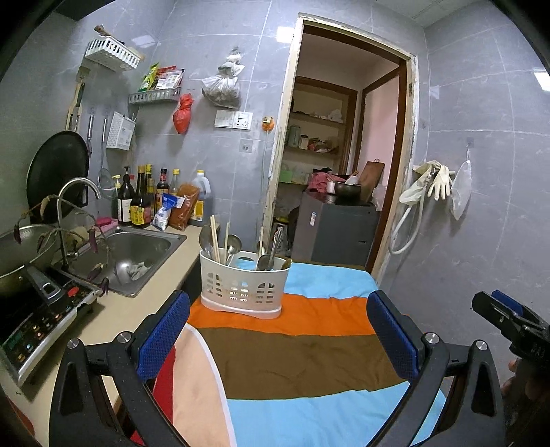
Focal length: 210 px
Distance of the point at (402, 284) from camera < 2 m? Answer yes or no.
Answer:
Yes.
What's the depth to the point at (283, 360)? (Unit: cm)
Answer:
33.2 cm.
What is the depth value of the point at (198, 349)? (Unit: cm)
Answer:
32.0 cm.
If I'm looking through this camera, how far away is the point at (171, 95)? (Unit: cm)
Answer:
71.7 cm.
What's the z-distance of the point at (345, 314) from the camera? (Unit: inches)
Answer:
19.5 in.
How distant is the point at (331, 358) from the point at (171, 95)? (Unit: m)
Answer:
1.102 m.
